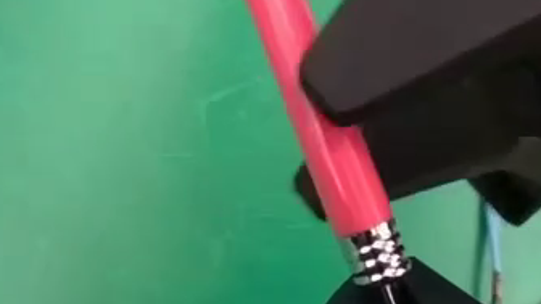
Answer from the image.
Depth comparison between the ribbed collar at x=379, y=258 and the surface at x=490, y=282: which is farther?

the surface at x=490, y=282

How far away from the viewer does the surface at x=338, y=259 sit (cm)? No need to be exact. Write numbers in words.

twenty-three centimetres

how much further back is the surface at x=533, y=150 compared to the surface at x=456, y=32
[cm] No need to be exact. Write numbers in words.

five centimetres

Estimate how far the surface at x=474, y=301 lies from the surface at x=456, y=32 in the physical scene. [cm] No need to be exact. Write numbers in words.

four centimetres

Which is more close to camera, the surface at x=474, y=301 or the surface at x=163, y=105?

the surface at x=474, y=301

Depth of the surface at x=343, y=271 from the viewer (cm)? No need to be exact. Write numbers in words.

twenty-three centimetres

